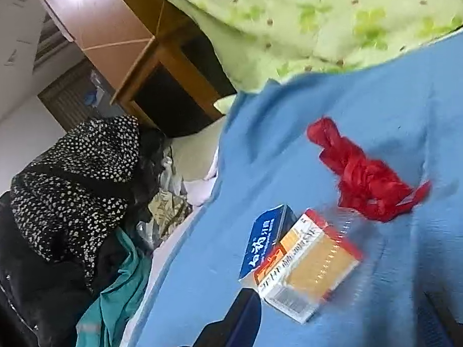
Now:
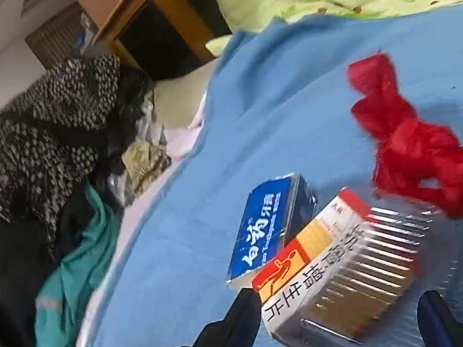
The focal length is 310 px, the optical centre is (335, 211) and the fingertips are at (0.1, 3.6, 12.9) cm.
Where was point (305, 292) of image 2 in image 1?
[283, 270]
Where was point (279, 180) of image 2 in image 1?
[273, 210]
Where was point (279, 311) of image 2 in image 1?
[268, 284]
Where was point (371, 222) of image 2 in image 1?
[321, 226]
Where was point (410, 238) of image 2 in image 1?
[344, 233]
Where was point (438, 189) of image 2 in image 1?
[376, 202]
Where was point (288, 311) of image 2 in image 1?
[273, 282]
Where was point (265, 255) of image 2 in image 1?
[263, 258]
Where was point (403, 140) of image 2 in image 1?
[349, 173]
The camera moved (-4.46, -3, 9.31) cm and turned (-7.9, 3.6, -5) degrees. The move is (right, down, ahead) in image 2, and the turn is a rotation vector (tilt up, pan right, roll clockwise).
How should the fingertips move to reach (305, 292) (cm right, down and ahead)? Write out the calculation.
Match in image 1: (283, 270)
Lens distortion: small
With the camera's turn undone = (283, 270) rotated by (7.9, -3.6, 5) degrees = (261, 222)
Parallax in y = 222 - 292 = -70 px
Pixels from centre = 222 - 211 = 11 px
Depth = (focal length × move down - pixels from centre × move ahead) / parallax = (310 × (-3) - 11 × 9.31) / (-70) = (-930 - 102.41) / (-70) = -1032.41 / (-70) = 14.7 cm
Right of the camera = (x - centre x) × depth / focal length = (305 - 335) × 14.7 / 310 = -1.4 cm
Down from the camera = (y - centre y) × depth / focal length = (292 - 211) × 14.7 / 310 = 3.8 cm
From the fingertips = (right, down, depth) - fingertips = (-1.4, 3.8, 14.7) - (0.1, 3.6, 12.9) = (-1.5, 0.2, 1.8) cm
Is that point where the fingertips would close? no
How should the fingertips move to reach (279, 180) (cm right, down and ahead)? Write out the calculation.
Match in image 1: (273, 210)
Lens distortion: small
With the camera's turn undone = (273, 210) rotated by (7.9, -3.6, 5) degrees = (254, 160)
Parallax in x = 254 - 279 = -25 px
Pixels from centre = 254 - 335 = -81 px
Depth = (focal length × move right - pixels from centre × move ahead) / parallax = (310 × (-4.46) - (-81) × 9.31) / (-25) = (-1382.6 - (-754.11)) / (-25) = -628.49 / (-25) = 25.1 cm
Right of the camera = (x - centre x) × depth / focal length = (279 - 335) × 25.1 / 310 = -4.5 cm
Down from the camera = (y - centre y) × depth / focal length = (180 - 211) × 25.1 / 310 = -2.5 cm
From the fingertips = (right, down, depth) - fingertips = (-4.5, -2.5, 25.1) - (0.1, 3.6, 12.9) = (-4.6, -6.1, 12.2) cm
Is that point where the fingertips would close? no
